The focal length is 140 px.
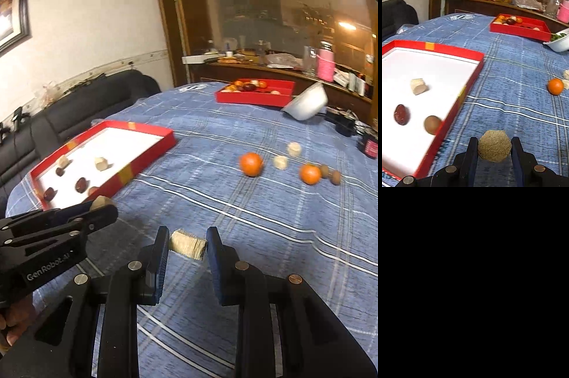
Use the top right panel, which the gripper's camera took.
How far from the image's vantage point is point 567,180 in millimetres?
58

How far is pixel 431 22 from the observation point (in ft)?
1.722

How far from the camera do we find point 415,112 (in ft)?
0.609

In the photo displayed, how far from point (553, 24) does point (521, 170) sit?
884mm

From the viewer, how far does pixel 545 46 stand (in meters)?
0.461

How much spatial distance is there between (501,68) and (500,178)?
225mm

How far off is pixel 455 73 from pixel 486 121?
4.62 inches

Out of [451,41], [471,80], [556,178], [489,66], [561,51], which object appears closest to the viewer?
[556,178]

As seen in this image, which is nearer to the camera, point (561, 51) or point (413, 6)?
point (561, 51)

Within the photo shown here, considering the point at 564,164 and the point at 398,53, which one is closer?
the point at 564,164

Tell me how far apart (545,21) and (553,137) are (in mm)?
793

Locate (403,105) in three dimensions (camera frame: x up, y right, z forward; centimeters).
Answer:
(-1.4, -10.0, 17.9)

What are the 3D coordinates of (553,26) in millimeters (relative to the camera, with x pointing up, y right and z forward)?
(420, 455, 693)

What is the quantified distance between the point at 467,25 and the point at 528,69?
347mm

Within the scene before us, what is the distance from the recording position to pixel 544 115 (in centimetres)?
20.7

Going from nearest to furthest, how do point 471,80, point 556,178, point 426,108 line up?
1. point 556,178
2. point 426,108
3. point 471,80

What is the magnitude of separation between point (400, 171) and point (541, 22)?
75.8 cm

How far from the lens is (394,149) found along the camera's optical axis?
0.141 meters

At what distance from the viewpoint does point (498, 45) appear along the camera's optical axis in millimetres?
387

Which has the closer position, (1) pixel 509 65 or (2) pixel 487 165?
(2) pixel 487 165

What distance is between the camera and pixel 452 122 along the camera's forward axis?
18.4cm

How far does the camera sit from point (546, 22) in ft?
2.313

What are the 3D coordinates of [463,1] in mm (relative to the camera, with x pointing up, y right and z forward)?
(725, -111, 949)
